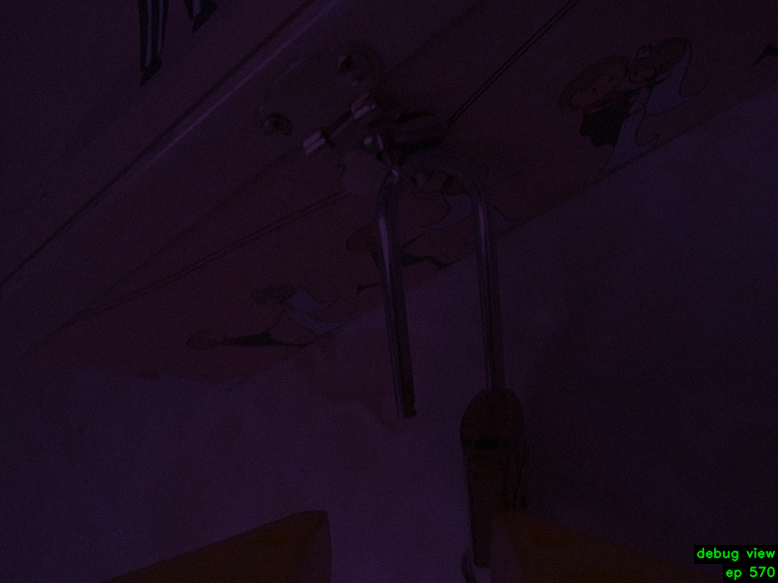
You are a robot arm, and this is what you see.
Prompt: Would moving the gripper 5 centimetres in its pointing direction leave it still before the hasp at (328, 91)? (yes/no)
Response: no

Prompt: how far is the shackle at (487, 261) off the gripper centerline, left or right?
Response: 1.4 centimetres to the right

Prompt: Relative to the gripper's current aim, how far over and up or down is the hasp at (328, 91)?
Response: 1.4 centimetres to the left, 7.0 centimetres up

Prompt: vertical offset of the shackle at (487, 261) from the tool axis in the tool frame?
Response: 3.9 centimetres up

